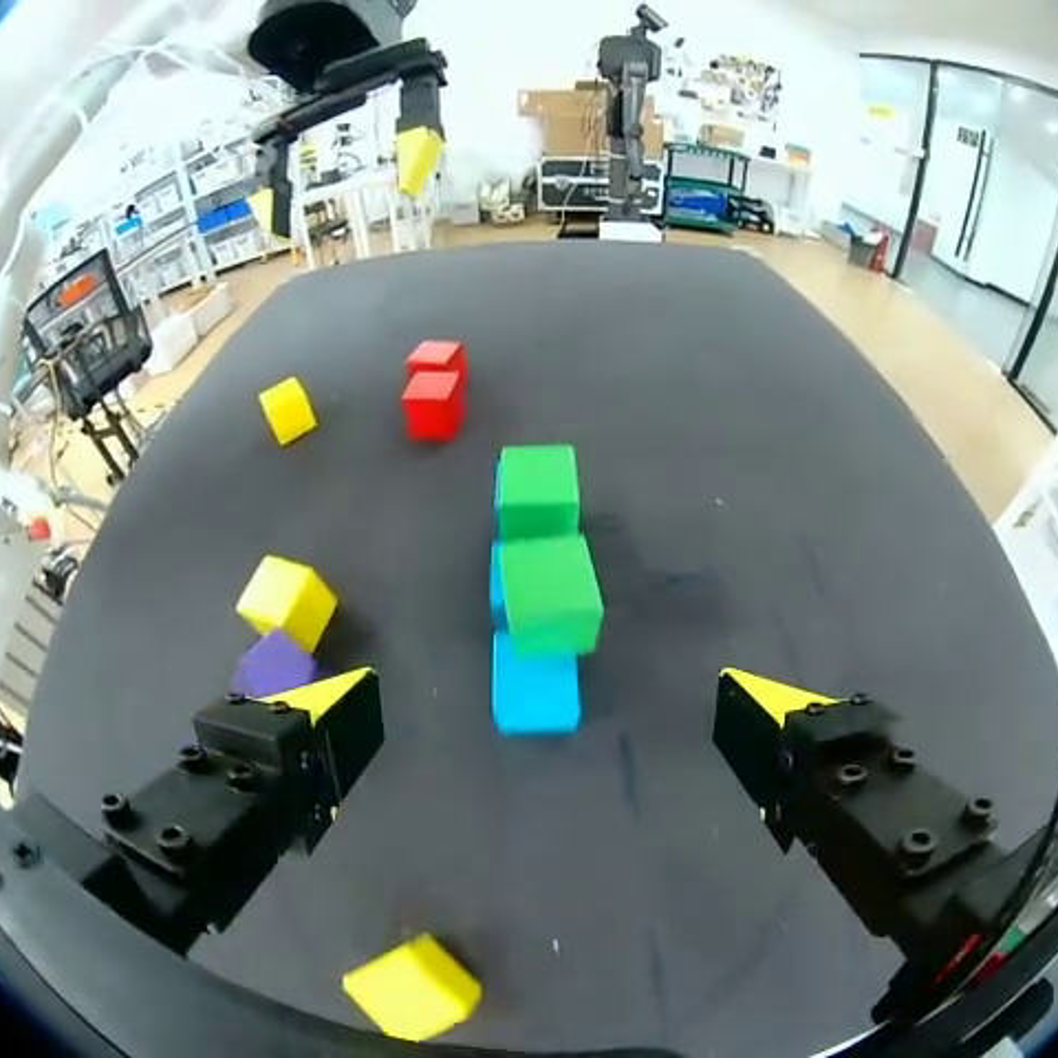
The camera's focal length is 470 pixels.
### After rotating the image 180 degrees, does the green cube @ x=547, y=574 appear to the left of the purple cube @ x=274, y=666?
yes

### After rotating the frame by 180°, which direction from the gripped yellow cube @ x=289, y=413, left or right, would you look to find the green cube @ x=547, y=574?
left

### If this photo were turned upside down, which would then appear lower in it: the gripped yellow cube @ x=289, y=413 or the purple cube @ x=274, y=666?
the gripped yellow cube

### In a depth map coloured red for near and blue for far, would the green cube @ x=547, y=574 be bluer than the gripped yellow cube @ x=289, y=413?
no

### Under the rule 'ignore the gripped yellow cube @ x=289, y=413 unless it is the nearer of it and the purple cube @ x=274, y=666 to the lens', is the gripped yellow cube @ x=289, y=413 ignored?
yes

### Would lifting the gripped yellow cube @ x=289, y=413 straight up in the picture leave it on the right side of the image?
no

